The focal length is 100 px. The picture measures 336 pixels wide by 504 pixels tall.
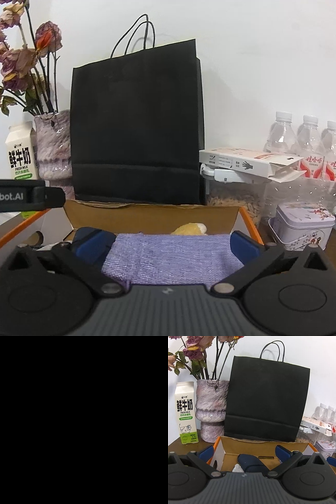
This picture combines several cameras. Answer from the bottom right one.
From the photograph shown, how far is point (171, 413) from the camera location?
451mm

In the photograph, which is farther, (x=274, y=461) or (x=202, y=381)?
(x=274, y=461)

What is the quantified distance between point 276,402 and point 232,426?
16.4 centimetres

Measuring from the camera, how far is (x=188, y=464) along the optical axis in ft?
0.24

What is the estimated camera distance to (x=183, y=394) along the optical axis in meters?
0.25

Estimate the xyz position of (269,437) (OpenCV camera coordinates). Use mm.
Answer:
(61, 60, 322)

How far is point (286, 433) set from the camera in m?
0.31

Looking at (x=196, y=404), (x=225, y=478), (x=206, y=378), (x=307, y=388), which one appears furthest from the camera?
(x=196, y=404)

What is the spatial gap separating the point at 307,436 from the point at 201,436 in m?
0.42

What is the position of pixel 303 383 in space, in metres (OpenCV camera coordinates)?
(0.162, -0.113, 0.252)

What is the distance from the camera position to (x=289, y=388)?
268 mm

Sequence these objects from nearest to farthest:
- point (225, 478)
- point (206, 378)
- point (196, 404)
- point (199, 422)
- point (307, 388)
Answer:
point (225, 478) → point (307, 388) → point (206, 378) → point (196, 404) → point (199, 422)

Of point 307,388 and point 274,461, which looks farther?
point 274,461

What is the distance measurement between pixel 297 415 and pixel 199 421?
0.38m

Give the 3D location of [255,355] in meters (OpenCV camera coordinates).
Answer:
(0.018, -0.270, 0.338)

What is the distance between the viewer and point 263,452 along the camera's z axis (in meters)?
0.31

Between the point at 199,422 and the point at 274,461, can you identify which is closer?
the point at 274,461

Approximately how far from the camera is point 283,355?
0.987 ft

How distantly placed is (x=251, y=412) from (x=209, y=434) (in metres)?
0.18

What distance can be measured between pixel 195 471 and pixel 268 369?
29.5 centimetres

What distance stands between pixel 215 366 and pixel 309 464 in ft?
1.02

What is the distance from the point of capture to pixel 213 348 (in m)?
0.33

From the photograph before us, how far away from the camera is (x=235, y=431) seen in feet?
1.06
